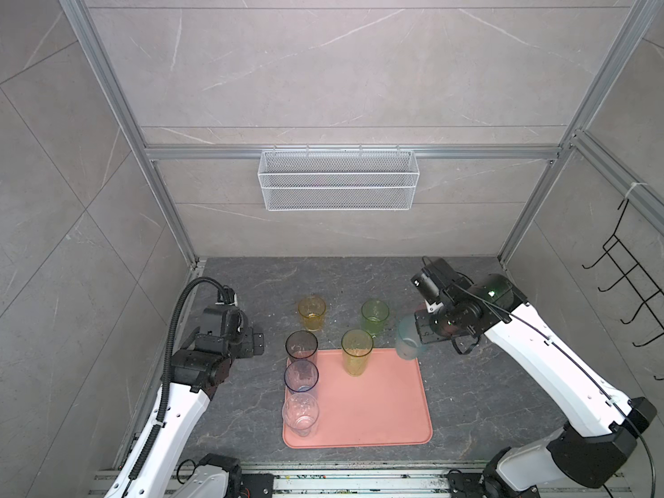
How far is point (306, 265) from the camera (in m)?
1.223
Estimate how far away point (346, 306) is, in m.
1.099
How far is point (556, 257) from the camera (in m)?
1.006
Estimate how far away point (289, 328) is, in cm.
104.4
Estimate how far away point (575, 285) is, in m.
0.932
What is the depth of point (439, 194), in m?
1.069
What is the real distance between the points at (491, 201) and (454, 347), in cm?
71.0
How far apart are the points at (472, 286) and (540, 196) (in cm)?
77.7
